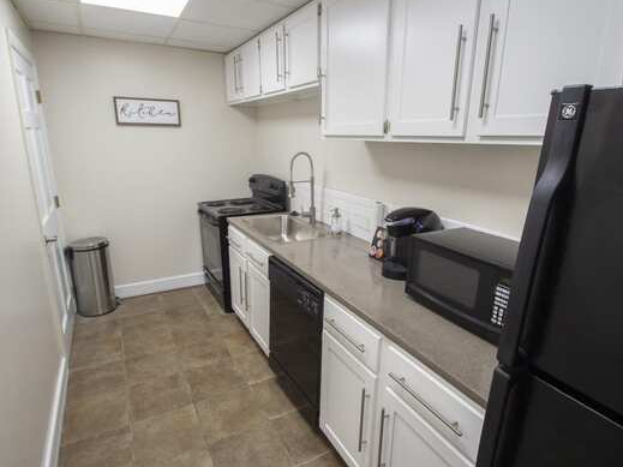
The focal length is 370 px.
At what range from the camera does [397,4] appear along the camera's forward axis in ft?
5.21

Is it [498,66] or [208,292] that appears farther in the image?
[208,292]

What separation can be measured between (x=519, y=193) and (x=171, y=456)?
2.08 metres

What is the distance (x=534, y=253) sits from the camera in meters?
0.69

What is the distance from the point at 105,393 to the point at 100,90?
97.8 inches

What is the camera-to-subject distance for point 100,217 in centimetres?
347

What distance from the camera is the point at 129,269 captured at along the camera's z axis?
369cm

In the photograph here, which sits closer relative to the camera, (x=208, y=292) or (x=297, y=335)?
(x=297, y=335)

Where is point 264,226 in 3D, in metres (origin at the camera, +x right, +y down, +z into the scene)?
(-0.39, -0.06, 3.11)

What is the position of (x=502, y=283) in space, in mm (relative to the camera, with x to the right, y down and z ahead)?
(596, 158, 1151)

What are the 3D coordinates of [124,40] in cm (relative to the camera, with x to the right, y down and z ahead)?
(-161, -166, 323)

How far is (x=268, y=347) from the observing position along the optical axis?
2501 millimetres

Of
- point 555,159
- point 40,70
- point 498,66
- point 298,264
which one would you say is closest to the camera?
point 555,159

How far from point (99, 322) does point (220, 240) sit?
1.29 meters

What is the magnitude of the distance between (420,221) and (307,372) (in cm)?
98

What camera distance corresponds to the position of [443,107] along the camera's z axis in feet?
4.68

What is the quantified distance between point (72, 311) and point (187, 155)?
5.75 ft

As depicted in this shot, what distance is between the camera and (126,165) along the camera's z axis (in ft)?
11.4

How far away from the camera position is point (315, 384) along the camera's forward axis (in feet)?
6.21

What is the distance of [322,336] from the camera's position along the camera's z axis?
177cm

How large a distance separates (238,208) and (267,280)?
51.0 inches

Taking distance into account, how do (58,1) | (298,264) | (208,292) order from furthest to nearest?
(208,292) → (58,1) → (298,264)

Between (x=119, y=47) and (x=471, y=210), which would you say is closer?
(x=471, y=210)
